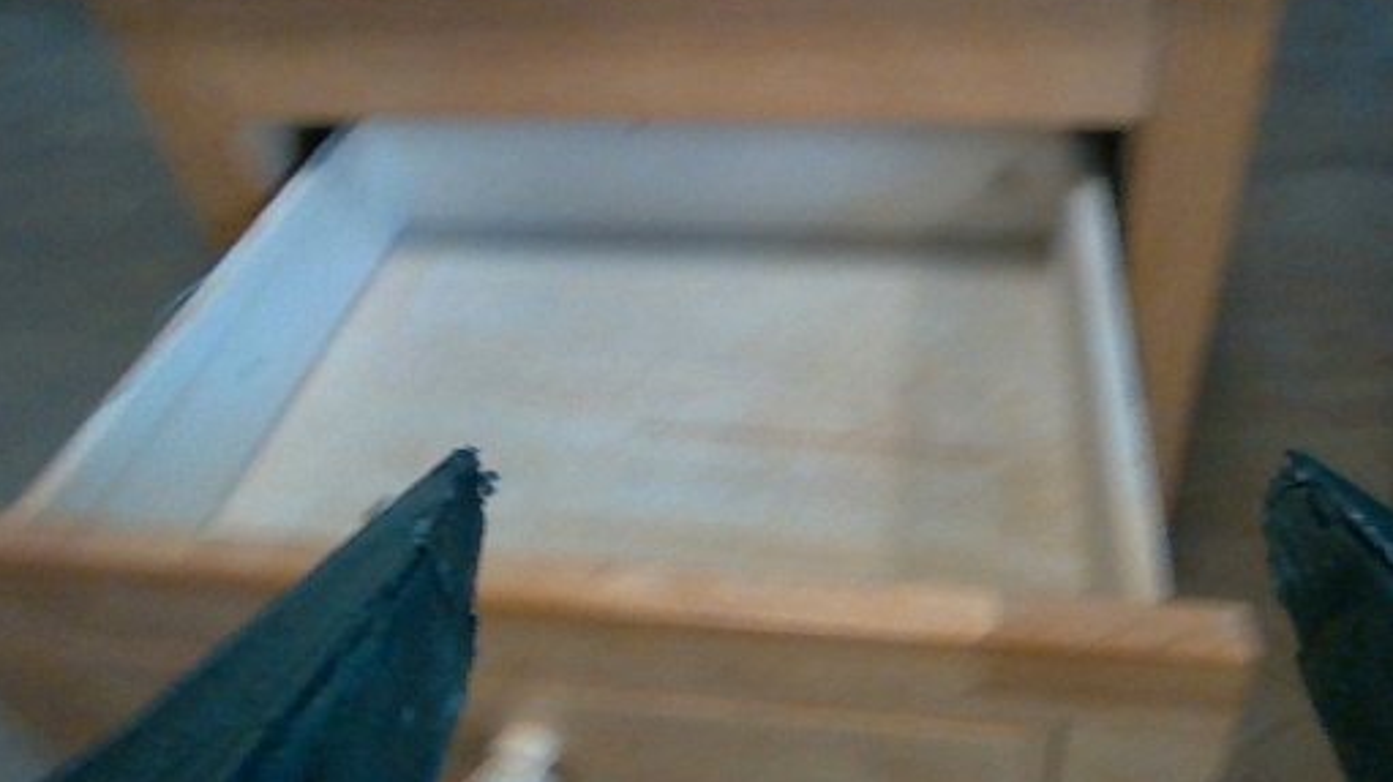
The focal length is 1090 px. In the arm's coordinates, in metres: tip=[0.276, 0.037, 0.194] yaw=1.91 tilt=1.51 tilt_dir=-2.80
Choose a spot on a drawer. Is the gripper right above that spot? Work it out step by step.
Drawer: pixel (710, 385)
Where the gripper would land: below the image
Gap right in the image ≈ -0.059 m
Gap up in the image ≈ 0.274 m
Image right, in the arm's axes = (cos(yaw), sin(yaw)) = (cos(1.91), sin(1.91)) = (-0.333, 0.943)
Image up, in the arm's axes = (-sin(yaw), cos(yaw)) = (-0.943, -0.333)
Move = gap right × image right + gap up × image up = -0.059 × (-0.333, 0.943) + 0.274 × (-0.943, -0.333) = (-0.239, -0.147) m
Goal = tip + move = (0.276, 0.037) + (-0.239, -0.147) = (0.037, -0.110) m
Distance to move = √((-0.239)² + (-0.147)²) = 0.281 m
Lined up (within 0.02 m)? 0.281 ≥ 0.02, so no
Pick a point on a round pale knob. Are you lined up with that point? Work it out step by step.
Round pale knob: pixel (516, 772)
Where the gripper would land: below the image
Gap right in the image ≈ -0.101 m
Gap up in the image ≈ 0.091 m
Image right, in the arm's axes = (cos(yaw), sin(yaw)) = (cos(1.91), sin(1.91)) = (-0.333, 0.943)
Image up, in the arm's axes = (-sin(yaw), cos(yaw)) = (-0.943, -0.333)
Move = gap right × image right + gap up × image up = -0.101 × (-0.333, 0.943) + 0.091 × (-0.943, -0.333) = (-0.052, -0.126) m
Goal = tip + move = (0.276, 0.037) + (-0.052, -0.126) = (0.224, -0.089) m
Distance to move = √((-0.052)² + (-0.126)²) = 0.136 m
Lined up (within 0.02 m)? 0.136 ≥ 0.02, so no
